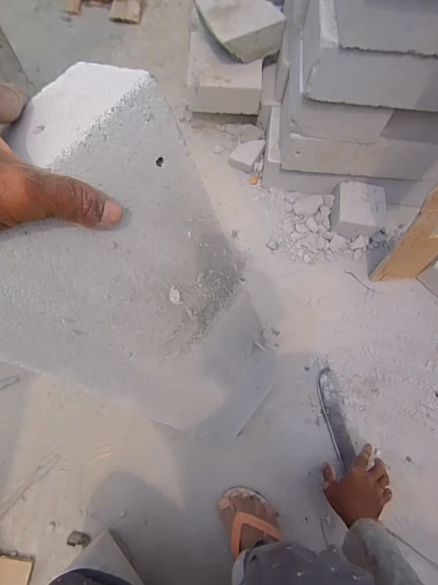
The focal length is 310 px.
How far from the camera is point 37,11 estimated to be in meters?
1.265

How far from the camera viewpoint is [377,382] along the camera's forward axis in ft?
2.409

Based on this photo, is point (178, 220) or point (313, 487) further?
point (313, 487)

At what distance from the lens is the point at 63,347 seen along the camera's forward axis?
233 mm

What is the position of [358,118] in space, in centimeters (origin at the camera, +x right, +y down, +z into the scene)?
(29.8, -36.7, 69.4)

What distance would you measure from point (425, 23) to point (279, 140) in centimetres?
39.4

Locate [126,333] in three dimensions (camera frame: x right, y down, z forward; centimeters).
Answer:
(-8.1, 3.8, 27.4)

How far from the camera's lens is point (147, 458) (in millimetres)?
652

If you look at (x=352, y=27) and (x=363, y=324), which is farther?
(x=363, y=324)

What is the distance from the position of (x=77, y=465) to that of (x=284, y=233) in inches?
29.77

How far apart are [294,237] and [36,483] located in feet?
2.764

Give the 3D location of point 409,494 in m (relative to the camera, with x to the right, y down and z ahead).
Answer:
(0.414, 0.442, 0.644)

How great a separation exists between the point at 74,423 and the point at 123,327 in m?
0.532

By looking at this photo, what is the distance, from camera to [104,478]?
63.2cm

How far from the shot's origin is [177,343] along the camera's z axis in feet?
1.114

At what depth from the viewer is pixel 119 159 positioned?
8.04 inches

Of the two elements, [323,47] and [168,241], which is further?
[323,47]

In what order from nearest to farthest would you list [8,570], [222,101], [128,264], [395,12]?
[128,264] → [395,12] → [8,570] → [222,101]

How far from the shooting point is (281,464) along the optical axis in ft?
2.191

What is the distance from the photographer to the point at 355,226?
0.861 metres

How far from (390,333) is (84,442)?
0.773 metres

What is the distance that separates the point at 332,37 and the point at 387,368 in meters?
0.678

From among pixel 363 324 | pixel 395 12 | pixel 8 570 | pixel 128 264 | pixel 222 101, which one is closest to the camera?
pixel 128 264
